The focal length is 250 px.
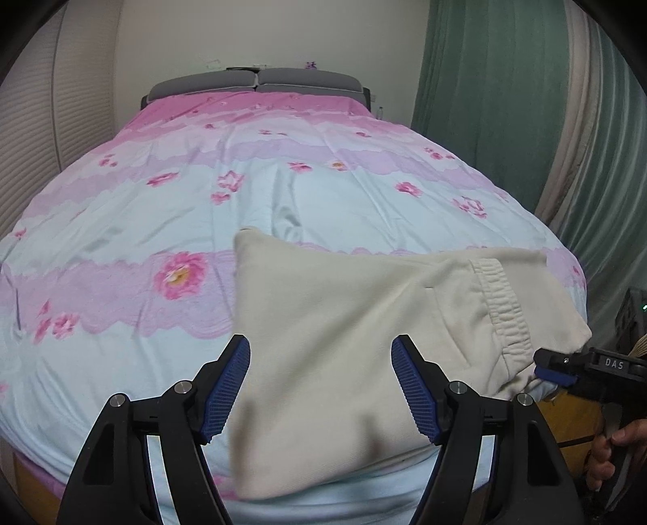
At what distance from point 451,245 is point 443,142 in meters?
1.904

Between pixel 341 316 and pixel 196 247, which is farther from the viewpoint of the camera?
pixel 196 247

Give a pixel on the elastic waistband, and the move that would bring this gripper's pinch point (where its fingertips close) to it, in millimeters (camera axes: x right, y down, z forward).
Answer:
(502, 303), offset (209, -2, 97)

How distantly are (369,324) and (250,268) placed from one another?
0.122 meters

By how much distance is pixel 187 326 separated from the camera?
8.81 inches

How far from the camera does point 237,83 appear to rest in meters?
1.397

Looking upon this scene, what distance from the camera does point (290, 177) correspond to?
400 mm

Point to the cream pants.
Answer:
(344, 323)

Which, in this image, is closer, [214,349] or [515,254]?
[214,349]

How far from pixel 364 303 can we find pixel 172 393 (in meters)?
0.182

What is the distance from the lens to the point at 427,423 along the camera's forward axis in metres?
0.067

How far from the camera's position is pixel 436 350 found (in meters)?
0.201

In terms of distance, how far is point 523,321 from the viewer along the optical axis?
0.209m

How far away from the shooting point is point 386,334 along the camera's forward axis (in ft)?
0.687

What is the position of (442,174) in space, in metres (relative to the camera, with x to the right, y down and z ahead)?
(0.358, -0.291, 0.621)

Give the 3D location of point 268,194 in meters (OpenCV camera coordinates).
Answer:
(-0.081, -0.127, 0.378)

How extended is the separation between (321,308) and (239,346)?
0.117 meters

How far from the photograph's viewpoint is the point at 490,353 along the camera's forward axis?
193 mm

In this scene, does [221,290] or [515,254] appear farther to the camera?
[515,254]

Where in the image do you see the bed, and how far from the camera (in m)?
(121, 226), 0.304 m
